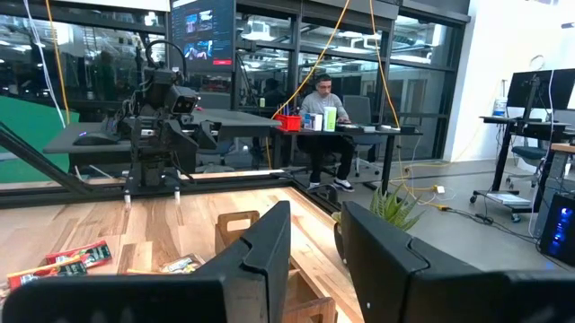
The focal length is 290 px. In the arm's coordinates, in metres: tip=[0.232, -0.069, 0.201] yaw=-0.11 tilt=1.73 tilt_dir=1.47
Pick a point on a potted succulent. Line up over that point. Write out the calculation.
Potted succulent: pixel (390, 207)
Going straight down, the gripper lands: below the image
Gap right in the image ≈ 0.138 m
Gap up in the image ≈ 0.303 m
Image right, in the arm's axes = (cos(yaw), sin(yaw)) = (cos(-0.11), sin(-0.11)) = (0.994, -0.110)
Image up, in the arm's axes = (-sin(yaw), cos(yaw)) = (0.110, 0.994)
Move = gap right × image right + gap up × image up = 0.138 × (0.994, -0.110) + 0.303 × (0.110, 0.994) = (0.171, 0.286) m
Goal = tip + move = (0.232, -0.069) + (0.171, 0.286) = (0.403, 0.217) m
Length of the move = √(0.171² + 0.286²) = 0.333 m
Lined up before moving (within 0.02 m)? 0.333 ≥ 0.02, so no
